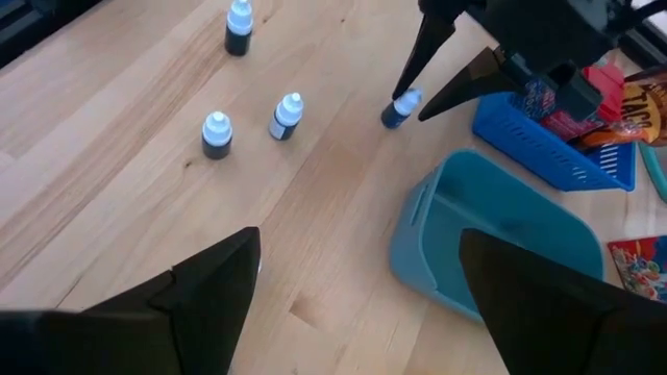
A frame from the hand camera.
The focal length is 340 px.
Which way should the end effector shift to line up with the blue basket seen at column 575, row 171, left or right?

Right

Estimate the left/right move needed to align the gripper with the small bottle seen at column 288, row 113. I need it in centimetres. Round it.

Left by 4 cm

I need to center on the brown packet seen at column 642, row 125. Shift left or right?

Right

